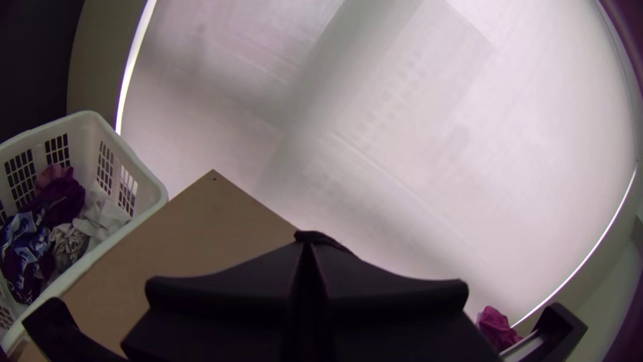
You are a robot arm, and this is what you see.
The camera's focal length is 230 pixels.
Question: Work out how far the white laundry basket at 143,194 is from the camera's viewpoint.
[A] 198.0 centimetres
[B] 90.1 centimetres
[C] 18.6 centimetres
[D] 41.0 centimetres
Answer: D

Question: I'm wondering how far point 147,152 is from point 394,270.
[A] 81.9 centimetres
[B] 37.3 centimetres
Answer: A

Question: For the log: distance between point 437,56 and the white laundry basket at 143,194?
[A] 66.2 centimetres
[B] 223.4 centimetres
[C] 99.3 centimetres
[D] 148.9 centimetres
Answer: A

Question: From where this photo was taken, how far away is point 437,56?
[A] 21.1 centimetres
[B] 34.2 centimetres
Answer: B

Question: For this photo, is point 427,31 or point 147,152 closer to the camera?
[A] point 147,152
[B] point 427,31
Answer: B

